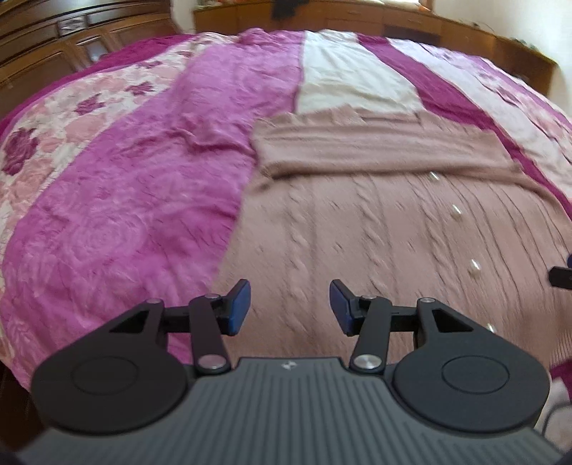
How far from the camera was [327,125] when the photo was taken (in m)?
0.39

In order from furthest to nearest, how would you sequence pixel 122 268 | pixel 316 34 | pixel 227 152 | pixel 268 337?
pixel 316 34
pixel 227 152
pixel 122 268
pixel 268 337

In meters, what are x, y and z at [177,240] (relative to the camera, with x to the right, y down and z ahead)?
(-0.107, 0.018, 0.237)

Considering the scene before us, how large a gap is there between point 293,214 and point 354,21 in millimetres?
2374

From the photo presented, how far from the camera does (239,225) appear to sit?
23.5 cm

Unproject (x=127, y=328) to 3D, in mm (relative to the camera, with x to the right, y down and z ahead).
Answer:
(-56, 37, 74)

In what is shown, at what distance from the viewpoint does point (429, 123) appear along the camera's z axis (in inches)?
16.86

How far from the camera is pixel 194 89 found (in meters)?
0.51

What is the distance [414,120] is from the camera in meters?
0.44

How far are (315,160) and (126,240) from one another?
0.24 metres

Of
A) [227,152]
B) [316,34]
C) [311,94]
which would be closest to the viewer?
[227,152]

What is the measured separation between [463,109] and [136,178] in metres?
0.68

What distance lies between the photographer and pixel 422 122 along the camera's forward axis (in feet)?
1.42

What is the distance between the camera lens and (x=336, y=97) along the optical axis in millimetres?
508

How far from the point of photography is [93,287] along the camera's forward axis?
0.637ft

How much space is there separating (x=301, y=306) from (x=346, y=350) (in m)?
0.05

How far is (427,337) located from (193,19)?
269.6 centimetres

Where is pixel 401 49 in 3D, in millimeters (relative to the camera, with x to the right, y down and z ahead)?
(535, -829, 1003)

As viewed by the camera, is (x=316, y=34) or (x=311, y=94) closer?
(x=311, y=94)

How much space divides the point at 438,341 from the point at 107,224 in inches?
12.62

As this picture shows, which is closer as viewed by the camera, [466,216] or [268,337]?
[268,337]

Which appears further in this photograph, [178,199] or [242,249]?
[178,199]

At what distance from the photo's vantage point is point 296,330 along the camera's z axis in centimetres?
18.3
